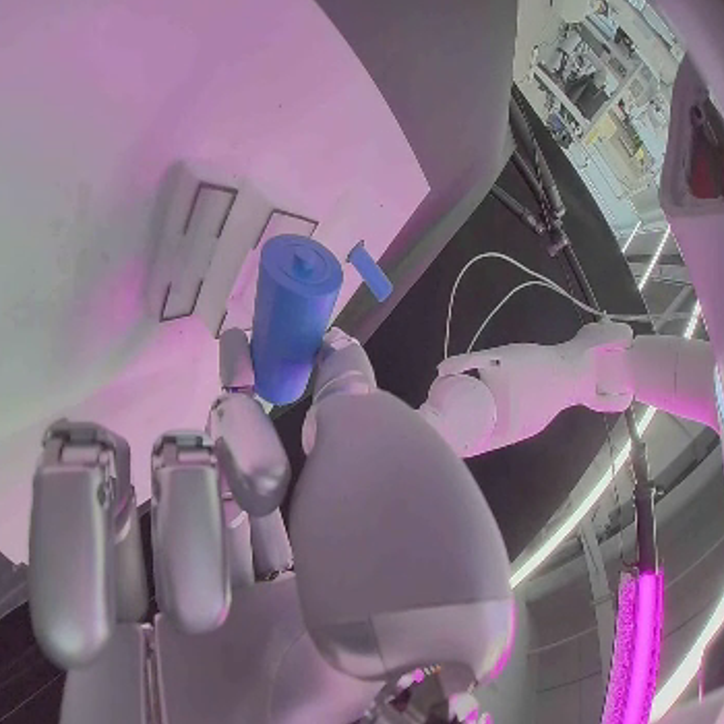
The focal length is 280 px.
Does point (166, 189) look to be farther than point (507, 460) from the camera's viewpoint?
No

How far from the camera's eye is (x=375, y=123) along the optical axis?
0.492 ft

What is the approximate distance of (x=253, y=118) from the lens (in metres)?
0.089

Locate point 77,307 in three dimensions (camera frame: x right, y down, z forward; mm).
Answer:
(-103, -22, 68)

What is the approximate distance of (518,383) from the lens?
1.155 feet

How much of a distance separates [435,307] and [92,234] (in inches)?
27.08

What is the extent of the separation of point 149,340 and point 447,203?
1.395 feet

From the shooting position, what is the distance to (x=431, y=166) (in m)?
0.260

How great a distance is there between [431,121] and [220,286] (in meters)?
0.193

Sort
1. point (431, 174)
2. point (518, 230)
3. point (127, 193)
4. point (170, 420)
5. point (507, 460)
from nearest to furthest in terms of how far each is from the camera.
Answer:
point (127, 193) → point (170, 420) → point (431, 174) → point (518, 230) → point (507, 460)

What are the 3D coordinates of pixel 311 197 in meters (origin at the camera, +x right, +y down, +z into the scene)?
(-0.026, -0.077, 0.152)

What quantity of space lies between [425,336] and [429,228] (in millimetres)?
307

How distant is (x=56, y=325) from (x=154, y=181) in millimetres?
58

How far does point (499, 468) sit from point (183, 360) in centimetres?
103.7

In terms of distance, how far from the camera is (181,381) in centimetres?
16.5

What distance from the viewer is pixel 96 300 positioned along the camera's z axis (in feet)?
0.246

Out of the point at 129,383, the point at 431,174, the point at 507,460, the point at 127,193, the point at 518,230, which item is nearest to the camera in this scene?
the point at 127,193

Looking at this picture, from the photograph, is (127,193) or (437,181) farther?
(437,181)

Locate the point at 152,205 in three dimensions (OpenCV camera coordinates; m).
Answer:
(-0.071, -0.048, 0.076)

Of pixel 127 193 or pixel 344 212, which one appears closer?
pixel 127 193

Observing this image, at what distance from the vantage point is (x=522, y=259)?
636 millimetres

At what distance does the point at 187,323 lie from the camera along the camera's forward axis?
0.136m

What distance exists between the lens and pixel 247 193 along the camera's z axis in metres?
0.099
